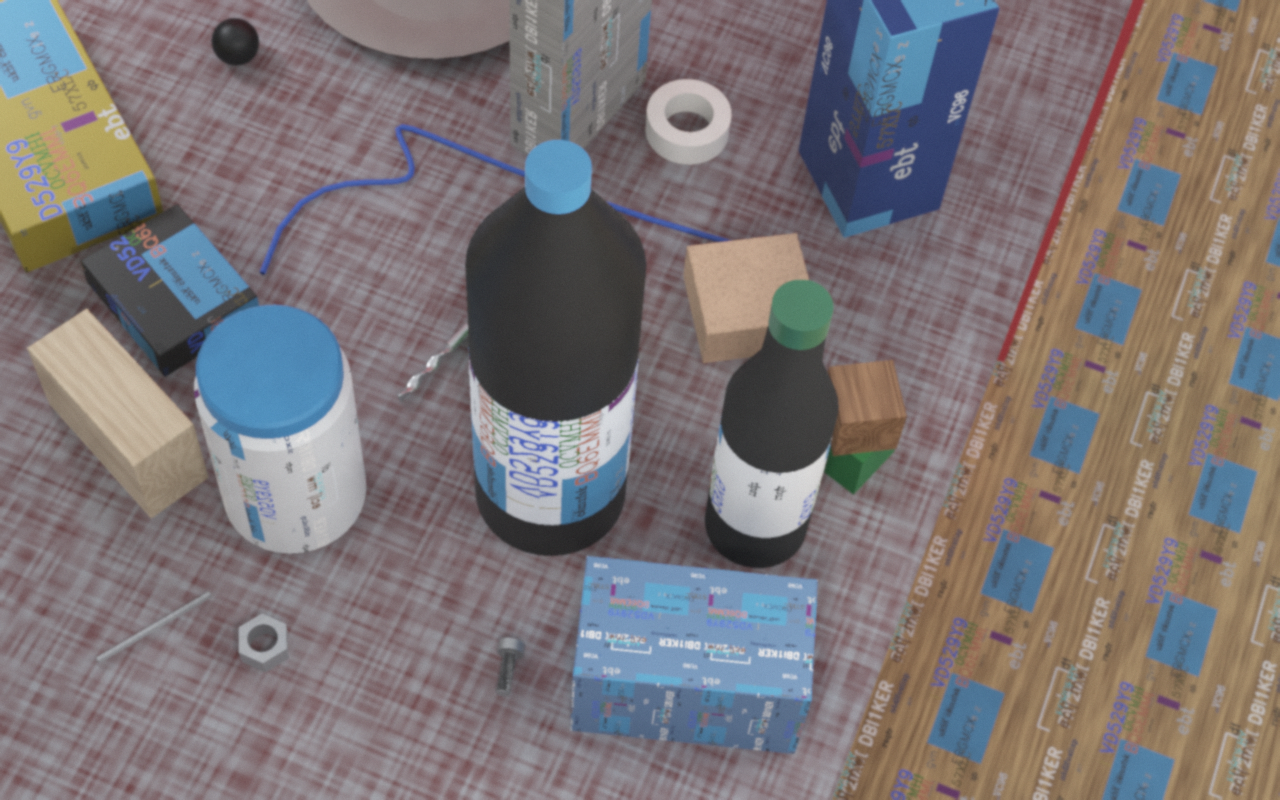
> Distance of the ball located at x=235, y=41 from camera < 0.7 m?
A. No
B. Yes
A
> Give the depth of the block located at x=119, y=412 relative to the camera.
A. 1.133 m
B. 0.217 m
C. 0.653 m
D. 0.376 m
A
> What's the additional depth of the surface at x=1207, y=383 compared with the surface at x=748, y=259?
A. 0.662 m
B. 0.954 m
B
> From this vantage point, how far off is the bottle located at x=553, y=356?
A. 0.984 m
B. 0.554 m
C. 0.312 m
A
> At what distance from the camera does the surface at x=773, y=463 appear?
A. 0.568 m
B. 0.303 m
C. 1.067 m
C
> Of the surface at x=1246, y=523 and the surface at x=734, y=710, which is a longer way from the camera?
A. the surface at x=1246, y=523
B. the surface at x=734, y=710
A
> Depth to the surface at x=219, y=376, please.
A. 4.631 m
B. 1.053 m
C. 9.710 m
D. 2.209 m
B
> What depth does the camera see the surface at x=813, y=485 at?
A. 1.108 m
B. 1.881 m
A
